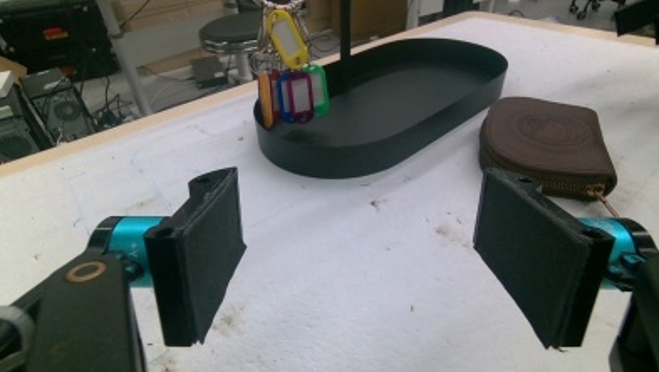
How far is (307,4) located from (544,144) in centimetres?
271.2

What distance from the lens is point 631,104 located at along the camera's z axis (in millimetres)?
361

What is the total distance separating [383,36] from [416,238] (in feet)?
8.656

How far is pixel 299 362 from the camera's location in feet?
0.569

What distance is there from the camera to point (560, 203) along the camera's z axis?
0.252 m

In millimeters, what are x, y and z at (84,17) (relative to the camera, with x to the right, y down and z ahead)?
(-1404, -967, 2048)

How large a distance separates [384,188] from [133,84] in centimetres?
166.0

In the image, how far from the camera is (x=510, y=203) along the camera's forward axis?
0.091m

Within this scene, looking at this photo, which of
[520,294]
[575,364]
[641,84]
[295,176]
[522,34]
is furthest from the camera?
[522,34]

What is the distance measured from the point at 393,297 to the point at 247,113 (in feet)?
0.870

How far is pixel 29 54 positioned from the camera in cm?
204.7

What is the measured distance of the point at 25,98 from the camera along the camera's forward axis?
1.290 meters

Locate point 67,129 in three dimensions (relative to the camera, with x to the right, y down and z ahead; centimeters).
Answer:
(-100.8, -21.7, 137.7)

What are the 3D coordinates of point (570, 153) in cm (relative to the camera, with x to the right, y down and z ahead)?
(16.9, -2.3, 25.4)

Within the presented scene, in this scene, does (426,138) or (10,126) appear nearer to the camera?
(426,138)

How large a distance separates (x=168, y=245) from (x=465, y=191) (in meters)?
0.238

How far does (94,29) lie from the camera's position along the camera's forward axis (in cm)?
209.4

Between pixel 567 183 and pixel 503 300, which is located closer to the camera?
pixel 503 300

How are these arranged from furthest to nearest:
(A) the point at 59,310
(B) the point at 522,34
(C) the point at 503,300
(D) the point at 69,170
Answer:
(B) the point at 522,34 > (D) the point at 69,170 > (C) the point at 503,300 > (A) the point at 59,310

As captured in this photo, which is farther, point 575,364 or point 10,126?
point 10,126

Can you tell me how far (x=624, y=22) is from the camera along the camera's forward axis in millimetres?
320

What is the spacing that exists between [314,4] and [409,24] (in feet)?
2.694

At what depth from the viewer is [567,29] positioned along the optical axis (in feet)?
1.961
